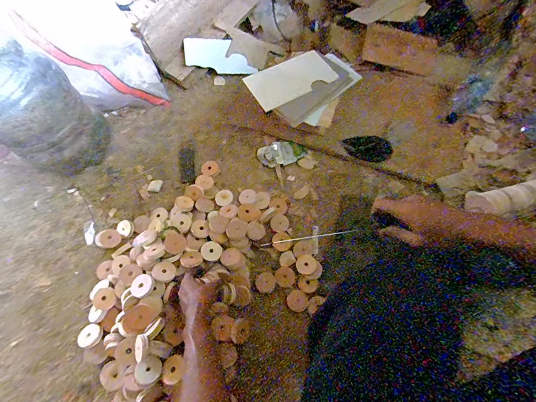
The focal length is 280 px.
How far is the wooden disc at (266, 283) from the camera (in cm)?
71.5
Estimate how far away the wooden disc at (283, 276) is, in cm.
72.4
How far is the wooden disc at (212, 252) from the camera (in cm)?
71.3
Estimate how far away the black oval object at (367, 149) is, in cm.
85.9
